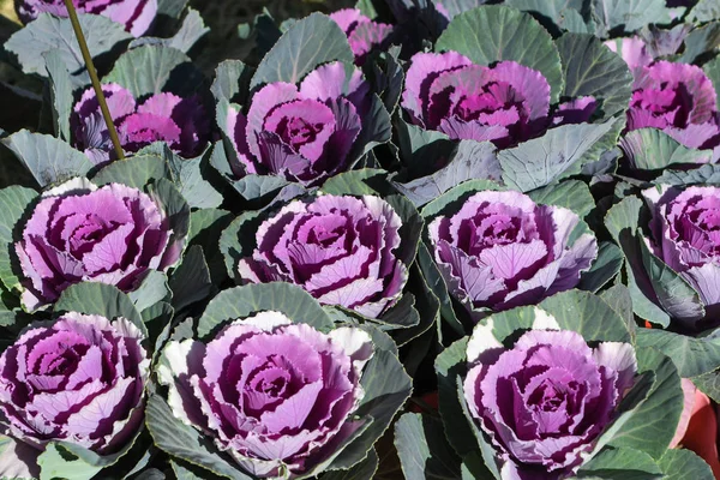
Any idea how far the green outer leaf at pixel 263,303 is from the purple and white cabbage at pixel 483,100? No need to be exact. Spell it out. Twenty-eight centimetres.
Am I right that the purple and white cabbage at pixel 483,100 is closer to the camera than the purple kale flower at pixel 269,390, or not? No.
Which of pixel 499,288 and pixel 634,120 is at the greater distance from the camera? Pixel 634,120.
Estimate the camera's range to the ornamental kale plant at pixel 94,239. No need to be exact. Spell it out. One hundred one centimetres.
